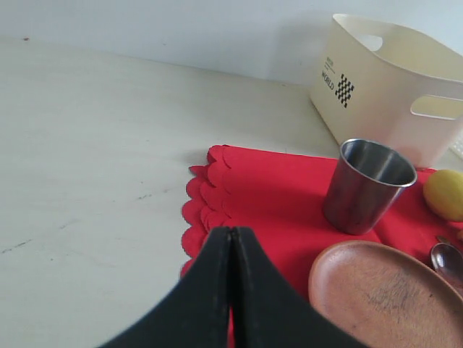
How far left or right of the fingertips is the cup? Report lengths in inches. 6.0 to the right
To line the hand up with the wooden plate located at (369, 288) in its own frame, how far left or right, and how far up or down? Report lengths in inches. 4.7 to the right and 5.6 down
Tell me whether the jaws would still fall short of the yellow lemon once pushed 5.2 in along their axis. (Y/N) Y
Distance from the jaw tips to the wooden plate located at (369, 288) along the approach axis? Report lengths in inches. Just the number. 5.9
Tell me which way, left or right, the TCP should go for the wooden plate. right
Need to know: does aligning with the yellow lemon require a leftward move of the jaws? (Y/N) N
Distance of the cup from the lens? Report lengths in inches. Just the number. 14.7
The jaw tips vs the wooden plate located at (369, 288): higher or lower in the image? higher
